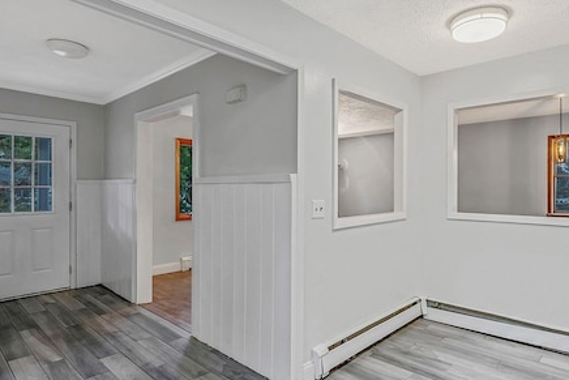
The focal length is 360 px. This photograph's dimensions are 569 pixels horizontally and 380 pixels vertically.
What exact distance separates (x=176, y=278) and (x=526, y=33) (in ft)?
15.4

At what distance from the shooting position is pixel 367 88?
9.07ft

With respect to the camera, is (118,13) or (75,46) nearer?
(118,13)

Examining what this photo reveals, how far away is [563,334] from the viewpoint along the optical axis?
2.50 metres

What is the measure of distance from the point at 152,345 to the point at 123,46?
238 cm

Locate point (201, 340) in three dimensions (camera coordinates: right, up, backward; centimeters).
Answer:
(-64, -119, -300)

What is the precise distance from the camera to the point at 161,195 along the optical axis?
5380 millimetres

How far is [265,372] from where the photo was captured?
2404 mm

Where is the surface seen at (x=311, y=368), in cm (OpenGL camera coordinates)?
(18, -114, -232)

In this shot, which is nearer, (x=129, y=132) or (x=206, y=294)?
(x=206, y=294)

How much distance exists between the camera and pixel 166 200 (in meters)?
5.41

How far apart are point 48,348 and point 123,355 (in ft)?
2.10

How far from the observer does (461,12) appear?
2.12 meters

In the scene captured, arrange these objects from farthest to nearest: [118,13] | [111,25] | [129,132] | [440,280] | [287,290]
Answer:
[129,132] → [440,280] → [111,25] → [287,290] → [118,13]

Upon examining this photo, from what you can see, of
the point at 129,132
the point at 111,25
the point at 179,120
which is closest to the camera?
the point at 111,25

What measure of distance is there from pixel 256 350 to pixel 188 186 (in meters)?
3.55

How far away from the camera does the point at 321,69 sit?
7.90 feet

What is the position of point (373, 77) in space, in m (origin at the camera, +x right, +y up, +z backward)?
(0.73, 0.90, -2.83)

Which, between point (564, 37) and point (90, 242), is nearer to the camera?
point (564, 37)

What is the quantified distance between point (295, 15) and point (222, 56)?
2.77 ft

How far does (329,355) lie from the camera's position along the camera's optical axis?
2418 mm

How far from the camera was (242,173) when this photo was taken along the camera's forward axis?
2.69 m

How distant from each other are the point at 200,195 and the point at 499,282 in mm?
2564
